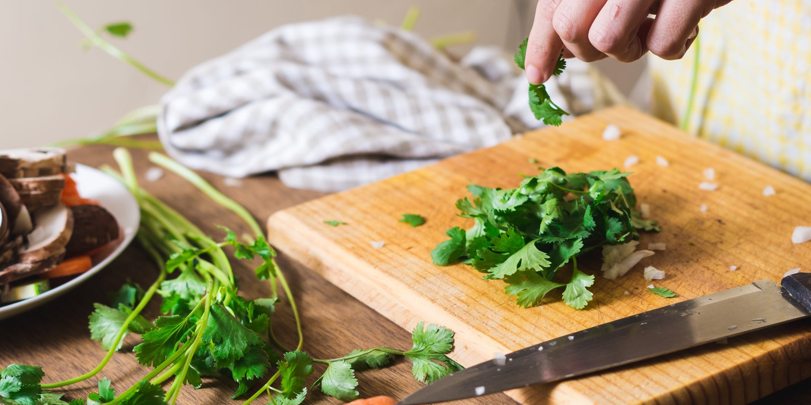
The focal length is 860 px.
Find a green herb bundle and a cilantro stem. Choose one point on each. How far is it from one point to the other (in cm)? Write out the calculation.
Green herb bundle: pixel (544, 231), depth ≈ 54.9 cm
Cilantro stem: pixel (126, 320), depth ≈ 54.7 cm
Gap in the image plane ≈ 27.1 cm
Depth gap = 54.9 - 54.7 = 0.2 cm
Total distance = √(gap in the image plane² + depth gap²) = √(27.1² + 0.2²) = 27.1 cm
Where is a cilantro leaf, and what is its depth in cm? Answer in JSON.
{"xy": [518, 256], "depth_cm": 54.1}
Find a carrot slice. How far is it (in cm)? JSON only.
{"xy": [69, 267], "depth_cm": 57.9}
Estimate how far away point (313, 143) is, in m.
0.781
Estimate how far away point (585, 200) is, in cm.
57.3
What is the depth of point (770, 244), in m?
0.609
